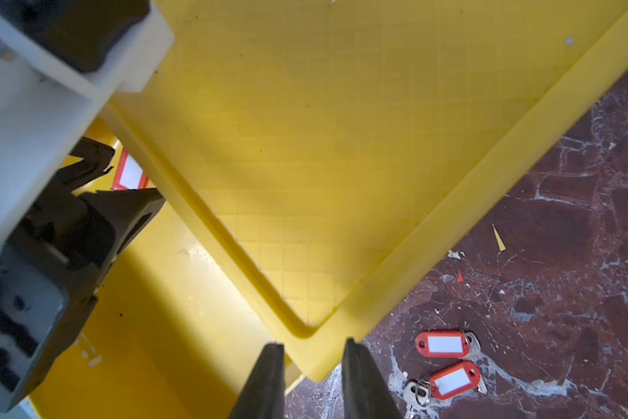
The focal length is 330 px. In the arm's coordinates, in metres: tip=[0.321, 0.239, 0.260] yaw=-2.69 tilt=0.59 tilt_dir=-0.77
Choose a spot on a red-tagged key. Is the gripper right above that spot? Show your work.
Red-tagged key: at (461, 378)
Going straight down, the gripper lands at: (329, 325)
Gap right in the picture ≈ 0.087 m
Gap up in the picture ≈ -0.112 m
Picture right, in the arm's axes = (cos(yaw), sin(yaw)) = (cos(-2.69), sin(-2.69)) = (-0.900, -0.436)
Picture up, in the arm's axes = (-sin(yaw), cos(yaw)) = (0.436, -0.900)
Move = gap right · picture right + gap up · picture up = 0.087 · (-0.900, -0.436) + (-0.112) · (0.436, -0.900) = (-0.127, 0.063) m
Target = tip + move = (0.321, 0.239) + (-0.127, 0.063) = (0.194, 0.302) m
Distance to move = √((-0.127)² + 0.063²) = 0.142 m
Lined up (within 0.02 m)? 0.142 ≥ 0.02, so no
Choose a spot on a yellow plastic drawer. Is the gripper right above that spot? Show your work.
Yellow plastic drawer: at (406, 21)
Going straight down, the gripper lands at: (329, 325)
Gap right in the picture ≈ 0.028 m
Gap up in the picture ≈ 0.105 m
Picture right, in the arm's axes = (cos(yaw), sin(yaw)) = (cos(-2.69), sin(-2.69)) = (-0.900, -0.436)
Picture up, in the arm's axes = (-sin(yaw), cos(yaw)) = (0.436, -0.900)
Move = gap right · picture right + gap up · picture up = 0.028 · (-0.900, -0.436) + 0.105 · (0.436, -0.900) = (0.021, -0.107) m
Target = tip + move = (0.321, 0.239) + (0.021, -0.107) = (0.342, 0.132) m
Distance to move = √(0.021² + (-0.107)²) = 0.109 m
Lined up (within 0.02 m)? 0.109 ≥ 0.02, so no
